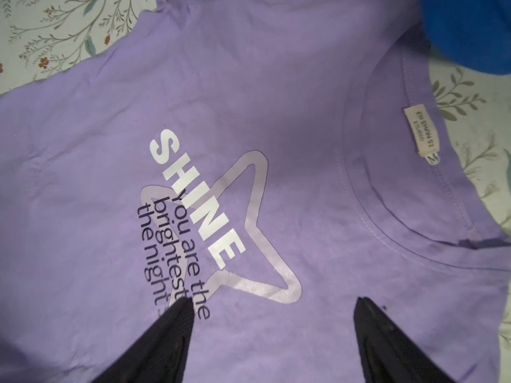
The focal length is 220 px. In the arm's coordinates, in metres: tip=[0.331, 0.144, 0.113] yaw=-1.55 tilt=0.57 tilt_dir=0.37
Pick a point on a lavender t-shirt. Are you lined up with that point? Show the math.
Lavender t-shirt: pixel (212, 168)
Where the gripper would land: (297, 255)
Error right in the picture ≈ -0.082 m
Error up in the picture ≈ 0.076 m
Picture right, in the arm's axes = (cos(yaw), sin(yaw)) = (cos(-1.55), sin(-1.55)) = (0.021, -1.000)
Picture up, in the arm's axes = (-sin(yaw), cos(yaw)) = (1.000, 0.021)
Move = error right × picture right + error up × picture up = -0.082 × (0.021, -1.000) + 0.076 × (1.000, 0.021) = (0.074, 0.084) m
Goal = tip + move = (0.331, 0.144) + (0.074, 0.084) = (0.405, 0.228) m
Length of the move = √(0.074² + 0.084²) = 0.112 m
Lined up (within 0.02 m)? 0.112 ≥ 0.02, so no
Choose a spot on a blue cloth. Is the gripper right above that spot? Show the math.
Blue cloth: pixel (495, 36)
Where the gripper would land: (297, 255)
Error right in the picture ≈ 0.110 m
Error up in the picture ≈ 0.123 m
Picture right, in the arm's axes = (cos(yaw), sin(yaw)) = (cos(-1.55), sin(-1.55)) = (0.021, -1.000)
Picture up, in the arm's axes = (-sin(yaw), cos(yaw)) = (1.000, 0.021)
Move = error right × picture right + error up × picture up = 0.110 × (0.021, -1.000) + 0.123 × (1.000, 0.021) = (0.125, -0.107) m
Goal = tip + move = (0.331, 0.144) + (0.125, -0.107) = (0.456, 0.037) m
Length of the move = √(0.125² + (-0.107)²) = 0.165 m
Lined up (within 0.02 m)? 0.165 ≥ 0.02, so no
